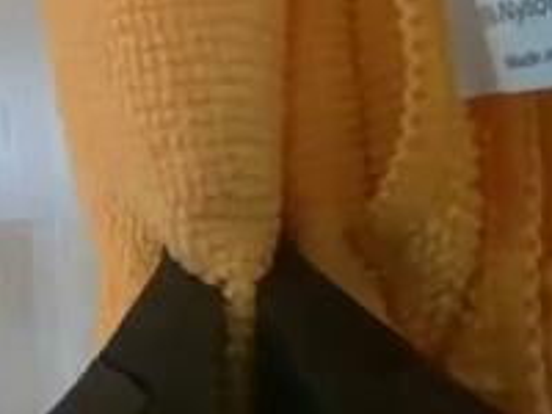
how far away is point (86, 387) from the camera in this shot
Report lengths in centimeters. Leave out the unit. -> 6.9
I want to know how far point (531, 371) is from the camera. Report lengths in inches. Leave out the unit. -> 3.9
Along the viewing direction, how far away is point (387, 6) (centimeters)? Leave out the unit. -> 10.1
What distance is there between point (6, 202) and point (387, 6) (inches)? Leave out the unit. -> 3.1
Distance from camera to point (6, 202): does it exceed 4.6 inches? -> yes
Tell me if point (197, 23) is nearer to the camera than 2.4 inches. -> no
